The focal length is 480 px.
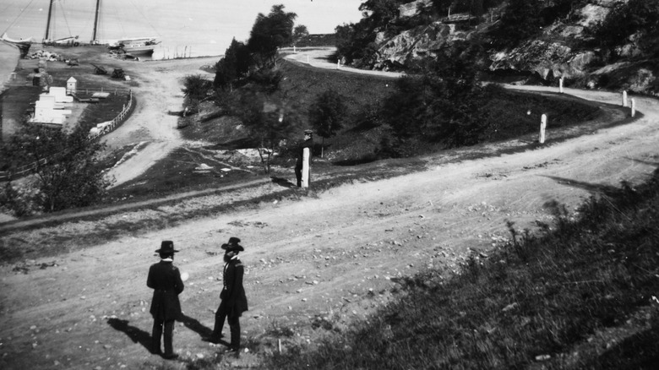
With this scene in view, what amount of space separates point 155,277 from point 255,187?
7493 millimetres

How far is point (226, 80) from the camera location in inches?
2852

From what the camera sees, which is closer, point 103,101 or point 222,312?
point 222,312

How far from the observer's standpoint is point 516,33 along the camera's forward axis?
44.7 m

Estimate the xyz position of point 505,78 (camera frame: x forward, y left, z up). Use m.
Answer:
(42.38, -15.51, 9.33)

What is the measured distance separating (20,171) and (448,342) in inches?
1372

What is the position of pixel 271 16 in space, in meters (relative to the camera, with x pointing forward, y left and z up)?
(73.44, 8.83, 25.71)

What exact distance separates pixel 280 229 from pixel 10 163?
16.7 metres

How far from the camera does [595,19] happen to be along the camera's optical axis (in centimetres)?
4141

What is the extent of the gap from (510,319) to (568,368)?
1823 millimetres

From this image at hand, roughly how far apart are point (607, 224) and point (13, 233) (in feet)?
41.3

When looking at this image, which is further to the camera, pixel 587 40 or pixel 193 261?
pixel 587 40

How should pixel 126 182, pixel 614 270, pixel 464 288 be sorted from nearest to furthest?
pixel 614 270 < pixel 464 288 < pixel 126 182

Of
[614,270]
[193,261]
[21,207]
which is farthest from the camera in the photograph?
[21,207]

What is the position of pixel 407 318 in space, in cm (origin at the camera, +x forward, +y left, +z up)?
(788, -128, -218)

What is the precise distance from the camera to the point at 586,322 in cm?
544

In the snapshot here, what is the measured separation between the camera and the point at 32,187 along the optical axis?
20078 mm

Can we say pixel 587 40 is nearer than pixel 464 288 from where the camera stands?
No

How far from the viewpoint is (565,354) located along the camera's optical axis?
4.88 meters

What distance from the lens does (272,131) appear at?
1471 inches

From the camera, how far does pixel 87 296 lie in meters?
8.69

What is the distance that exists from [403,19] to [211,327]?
62.5 metres

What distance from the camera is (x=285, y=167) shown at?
3681 cm
